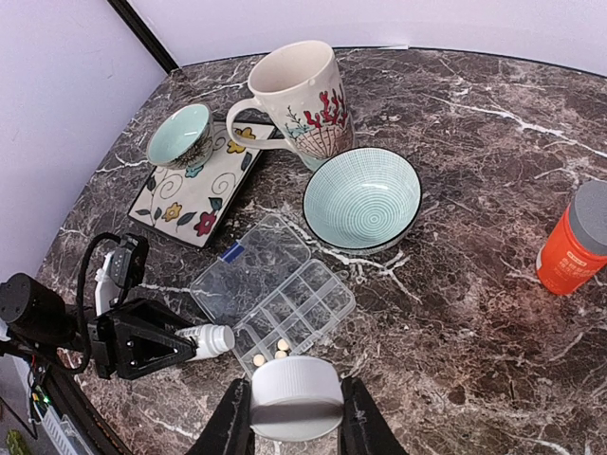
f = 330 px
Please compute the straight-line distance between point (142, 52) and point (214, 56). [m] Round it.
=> 0.23 m
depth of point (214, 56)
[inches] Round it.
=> 29 in
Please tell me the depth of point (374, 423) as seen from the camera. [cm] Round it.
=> 7 cm
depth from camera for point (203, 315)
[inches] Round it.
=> 14 in
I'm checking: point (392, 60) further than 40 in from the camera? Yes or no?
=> no
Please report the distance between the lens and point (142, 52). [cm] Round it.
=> 74 cm
